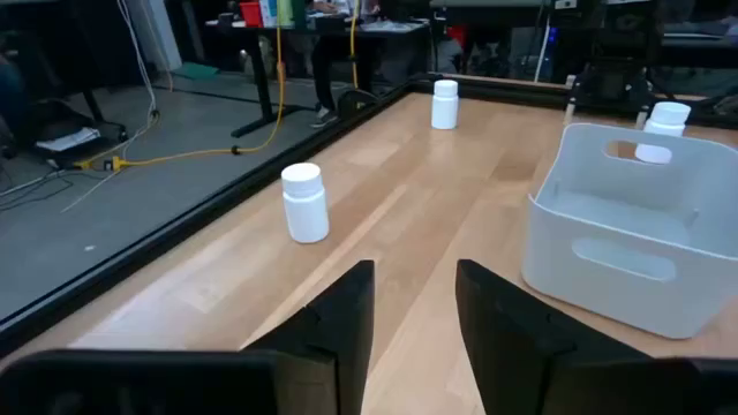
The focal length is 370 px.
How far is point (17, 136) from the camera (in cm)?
272.9
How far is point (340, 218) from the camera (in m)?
0.408
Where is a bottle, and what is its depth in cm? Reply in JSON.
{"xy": [303, 191], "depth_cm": 34.3}
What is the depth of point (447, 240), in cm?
37.0
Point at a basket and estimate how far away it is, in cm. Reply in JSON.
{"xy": [631, 246], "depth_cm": 23.4}
